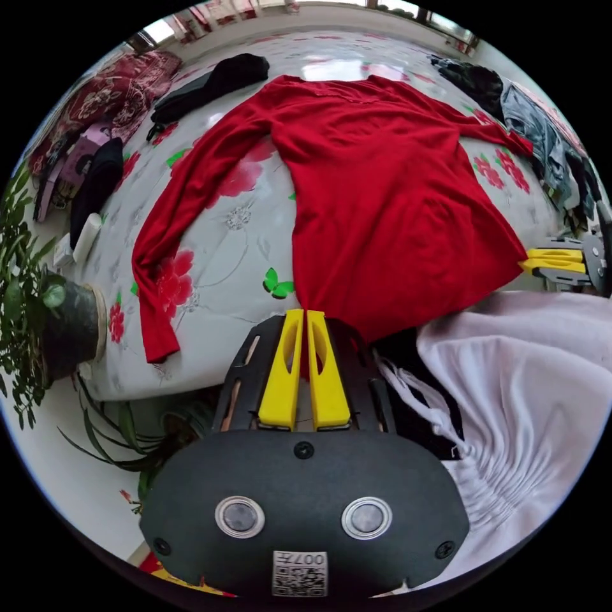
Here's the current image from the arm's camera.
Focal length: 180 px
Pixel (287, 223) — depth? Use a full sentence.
The range from the camera to pixel (287, 223) is 177 mm.
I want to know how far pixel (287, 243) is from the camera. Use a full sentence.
Along the camera's viewing axis, pixel (287, 243) is 176 mm out.
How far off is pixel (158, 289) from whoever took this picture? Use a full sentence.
From where the picture was taken, pixel (158, 289) is about 192 mm away.
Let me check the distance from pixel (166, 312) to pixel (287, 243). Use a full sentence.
From pixel (166, 312) to pixel (287, 243) it is 176 mm.
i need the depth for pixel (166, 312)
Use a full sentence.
From the lens, pixel (166, 312) is about 188 mm away.
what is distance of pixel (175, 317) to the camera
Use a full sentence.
Seen from the camera, pixel (175, 317) lies at a depth of 186 mm.
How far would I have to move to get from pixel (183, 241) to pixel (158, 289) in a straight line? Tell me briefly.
Straight-line distance, pixel (183, 241) to pixel (158, 289): 73 mm.
